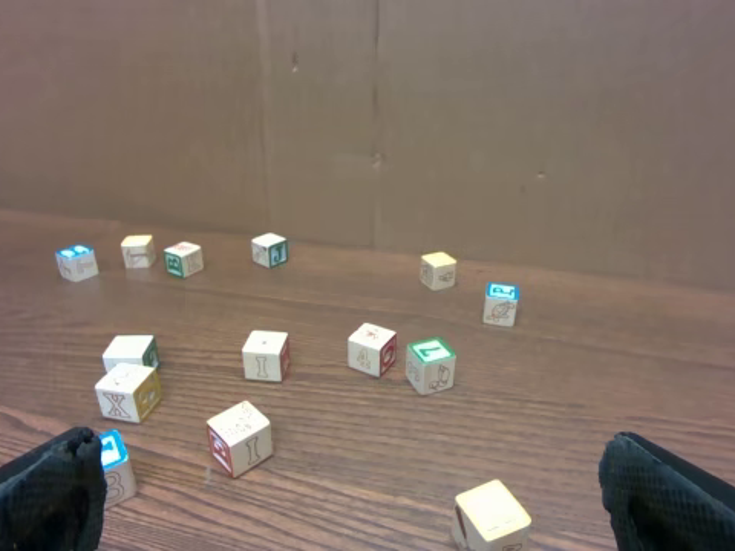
Seen from the camera, in which direction would pushing the pale yellow cube located at (493, 522) sideways never bring it nearer to the white cube located at (241, 438): left or right?

Right

If the camera had to dodge the white cube located at (241, 438), which way should it dodge, left or right?

Right

With scissors working up from the picture's bottom, which of the white cube located at (241, 438) or the pale yellow cube located at (493, 522) do they reach first?

The pale yellow cube

To slide the pale yellow cube located at (493, 522) toward the centre of the photo, which side of it should you push on, left or right?

Right

